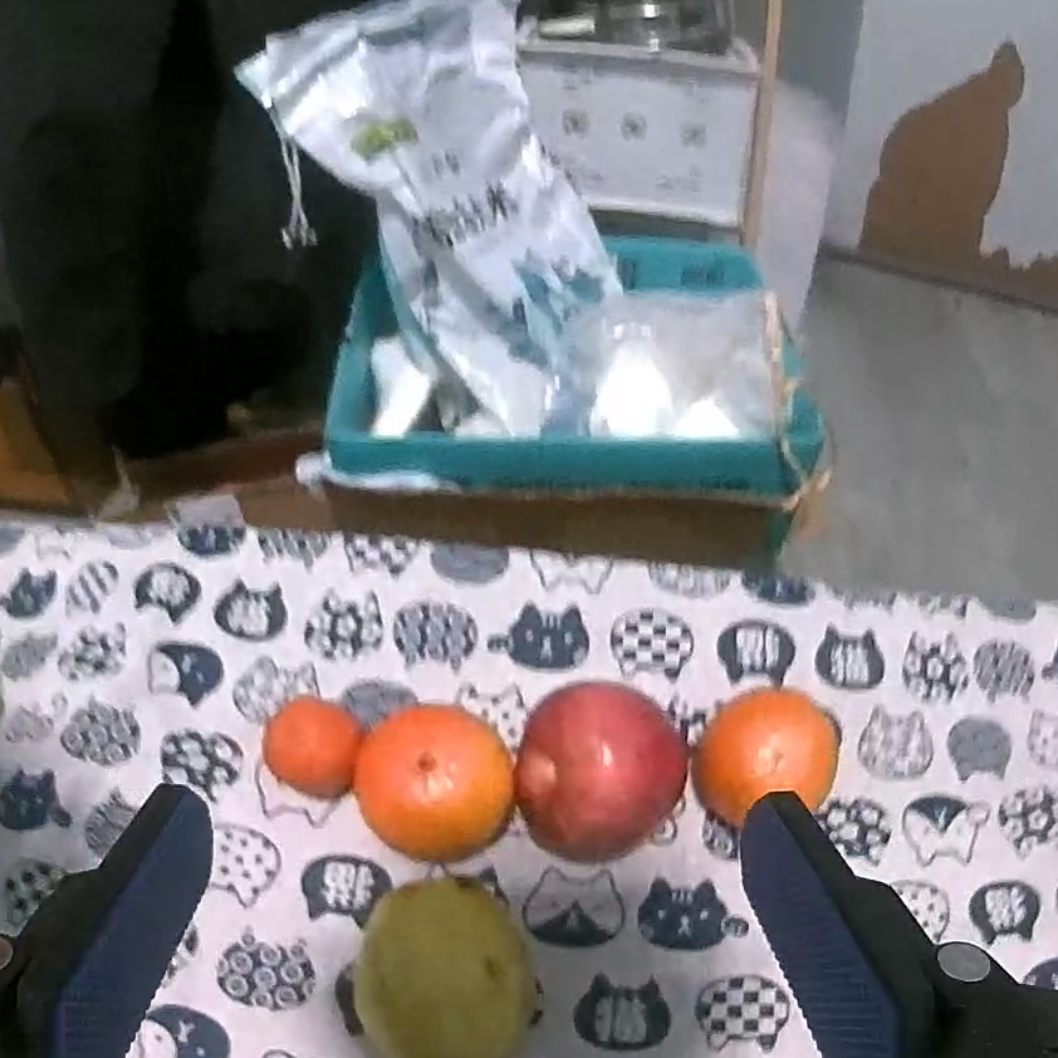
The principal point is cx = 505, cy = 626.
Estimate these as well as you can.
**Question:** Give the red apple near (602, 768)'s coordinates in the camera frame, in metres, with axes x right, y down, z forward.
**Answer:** (0.048, 0.064, 0.283)

